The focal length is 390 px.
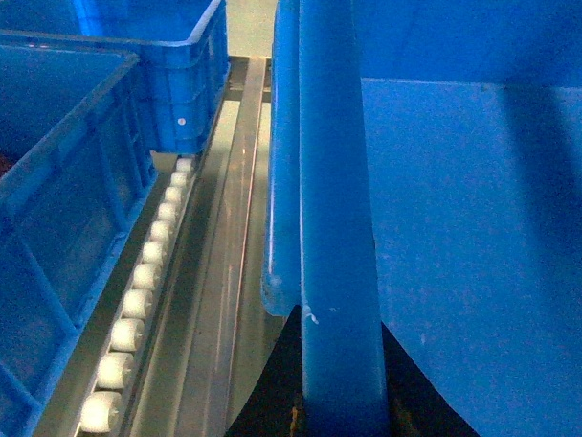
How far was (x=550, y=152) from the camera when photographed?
28.3cm

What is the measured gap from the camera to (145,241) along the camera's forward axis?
19.07 inches

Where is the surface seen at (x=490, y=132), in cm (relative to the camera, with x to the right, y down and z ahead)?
(14.9, -6.4, 28.8)

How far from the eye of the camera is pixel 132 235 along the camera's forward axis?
0.516m

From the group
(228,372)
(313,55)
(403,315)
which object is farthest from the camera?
(228,372)

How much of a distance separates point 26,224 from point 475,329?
311mm

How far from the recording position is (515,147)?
284mm

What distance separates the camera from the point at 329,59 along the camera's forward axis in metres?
0.097

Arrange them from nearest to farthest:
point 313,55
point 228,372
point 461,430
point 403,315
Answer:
point 461,430
point 313,55
point 403,315
point 228,372

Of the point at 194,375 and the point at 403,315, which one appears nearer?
the point at 403,315

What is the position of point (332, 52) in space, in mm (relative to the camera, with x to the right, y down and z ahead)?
(10, -42, 98)

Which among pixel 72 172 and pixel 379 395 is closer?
pixel 379 395

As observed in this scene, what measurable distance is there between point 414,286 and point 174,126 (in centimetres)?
45.0

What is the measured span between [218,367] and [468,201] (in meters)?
0.240

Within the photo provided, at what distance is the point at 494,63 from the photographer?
289 millimetres

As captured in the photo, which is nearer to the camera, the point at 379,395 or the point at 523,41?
the point at 379,395

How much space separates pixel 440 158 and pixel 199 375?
26.1cm

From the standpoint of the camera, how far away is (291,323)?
83mm

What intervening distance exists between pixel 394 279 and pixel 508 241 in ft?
0.276

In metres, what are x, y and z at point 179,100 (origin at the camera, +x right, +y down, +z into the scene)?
(-0.154, -0.164, 0.545)

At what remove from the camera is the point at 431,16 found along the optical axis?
253 mm

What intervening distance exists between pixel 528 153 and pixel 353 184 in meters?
0.261

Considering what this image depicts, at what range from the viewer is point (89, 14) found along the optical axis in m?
0.857
